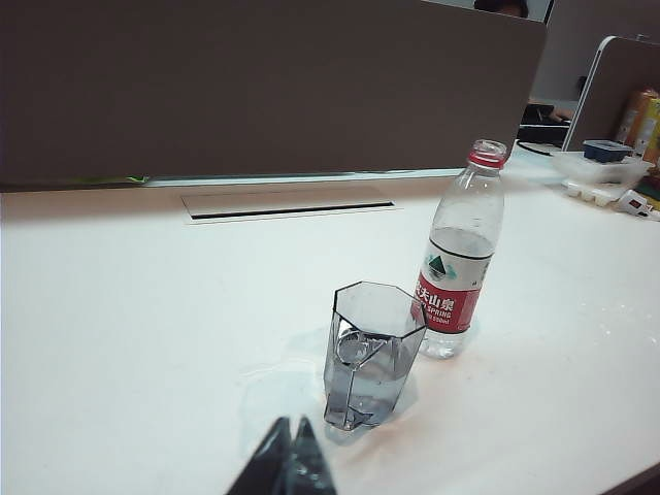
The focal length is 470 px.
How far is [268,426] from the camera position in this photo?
1.314 feet

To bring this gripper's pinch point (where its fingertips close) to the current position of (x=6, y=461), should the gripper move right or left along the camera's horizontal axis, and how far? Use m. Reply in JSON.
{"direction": "left", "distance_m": 0.234}

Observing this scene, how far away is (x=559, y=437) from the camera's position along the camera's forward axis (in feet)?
1.414

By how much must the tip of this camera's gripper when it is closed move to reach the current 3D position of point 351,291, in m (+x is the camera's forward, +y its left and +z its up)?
(0.312, -0.020, 0.001)

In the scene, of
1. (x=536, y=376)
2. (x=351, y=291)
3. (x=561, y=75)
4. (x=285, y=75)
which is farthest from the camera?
(x=561, y=75)

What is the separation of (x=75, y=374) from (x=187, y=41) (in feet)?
1.733

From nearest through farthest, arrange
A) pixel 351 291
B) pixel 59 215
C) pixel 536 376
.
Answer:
pixel 351 291 < pixel 536 376 < pixel 59 215

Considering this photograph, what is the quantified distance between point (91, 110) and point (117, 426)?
0.534m

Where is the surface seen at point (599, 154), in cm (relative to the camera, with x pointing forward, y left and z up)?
(106.9, -59.2, 21.5)

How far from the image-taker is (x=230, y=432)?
390mm

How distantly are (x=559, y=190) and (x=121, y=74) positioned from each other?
0.974 meters

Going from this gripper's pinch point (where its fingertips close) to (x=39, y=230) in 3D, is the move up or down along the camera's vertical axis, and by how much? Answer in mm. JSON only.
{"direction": "up", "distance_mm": 63}

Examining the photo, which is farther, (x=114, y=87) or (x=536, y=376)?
(x=114, y=87)

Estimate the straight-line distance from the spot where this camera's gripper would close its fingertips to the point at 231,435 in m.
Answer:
0.325

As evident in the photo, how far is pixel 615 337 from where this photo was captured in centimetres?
59.2

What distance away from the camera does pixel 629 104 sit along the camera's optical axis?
1249 millimetres

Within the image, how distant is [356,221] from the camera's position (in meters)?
0.813

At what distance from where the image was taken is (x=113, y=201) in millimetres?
757

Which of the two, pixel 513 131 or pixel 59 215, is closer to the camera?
pixel 59 215

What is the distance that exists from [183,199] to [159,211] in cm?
6.2

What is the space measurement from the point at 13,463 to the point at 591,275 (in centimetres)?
75.9

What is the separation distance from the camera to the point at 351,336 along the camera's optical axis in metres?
0.362

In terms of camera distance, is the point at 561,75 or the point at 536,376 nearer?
the point at 536,376

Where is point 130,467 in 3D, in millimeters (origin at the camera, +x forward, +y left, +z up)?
(351, 156, -164)

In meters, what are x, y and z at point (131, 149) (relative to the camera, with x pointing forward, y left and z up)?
(0.781, 0.344, 0.166)

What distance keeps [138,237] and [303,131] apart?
377 mm

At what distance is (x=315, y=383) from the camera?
1.487 feet
